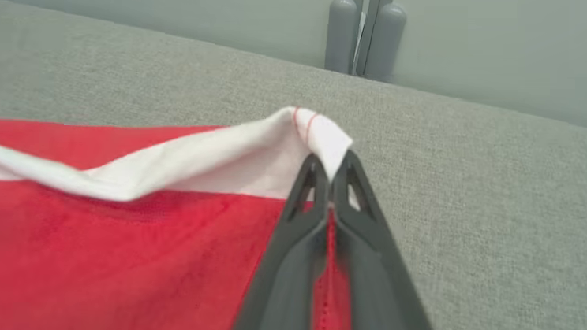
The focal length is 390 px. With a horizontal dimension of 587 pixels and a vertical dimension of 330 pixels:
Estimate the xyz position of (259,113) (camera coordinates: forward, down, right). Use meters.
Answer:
(0.256, -0.034, -0.021)

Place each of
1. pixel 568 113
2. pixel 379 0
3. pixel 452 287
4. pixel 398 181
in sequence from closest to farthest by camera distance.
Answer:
1. pixel 452 287
2. pixel 398 181
3. pixel 379 0
4. pixel 568 113

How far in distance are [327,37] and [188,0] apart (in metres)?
0.229

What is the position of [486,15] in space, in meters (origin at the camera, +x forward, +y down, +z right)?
(0.492, -0.200, 0.259)

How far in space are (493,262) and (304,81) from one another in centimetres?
16.8

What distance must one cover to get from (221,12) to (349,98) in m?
0.422

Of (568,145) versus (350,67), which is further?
(350,67)

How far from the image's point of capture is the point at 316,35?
0.601m

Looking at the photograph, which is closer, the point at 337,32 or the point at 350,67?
the point at 337,32

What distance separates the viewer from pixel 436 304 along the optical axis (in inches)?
7.50

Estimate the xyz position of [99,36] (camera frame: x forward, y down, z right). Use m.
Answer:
(0.305, -0.101, -0.152)

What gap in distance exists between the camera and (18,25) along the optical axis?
0.999ft

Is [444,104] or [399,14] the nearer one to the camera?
[444,104]

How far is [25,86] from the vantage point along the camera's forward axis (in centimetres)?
26.1

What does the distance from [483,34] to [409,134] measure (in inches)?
14.14

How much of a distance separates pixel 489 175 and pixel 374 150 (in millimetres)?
73

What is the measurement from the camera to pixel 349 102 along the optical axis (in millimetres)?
271

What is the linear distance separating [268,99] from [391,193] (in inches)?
4.11

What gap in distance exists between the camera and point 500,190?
0.230 metres

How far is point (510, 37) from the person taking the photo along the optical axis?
50.7 centimetres

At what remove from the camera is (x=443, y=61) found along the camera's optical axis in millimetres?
574

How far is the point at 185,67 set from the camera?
0.285 m

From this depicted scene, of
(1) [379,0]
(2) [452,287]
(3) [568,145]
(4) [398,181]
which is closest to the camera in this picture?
(2) [452,287]
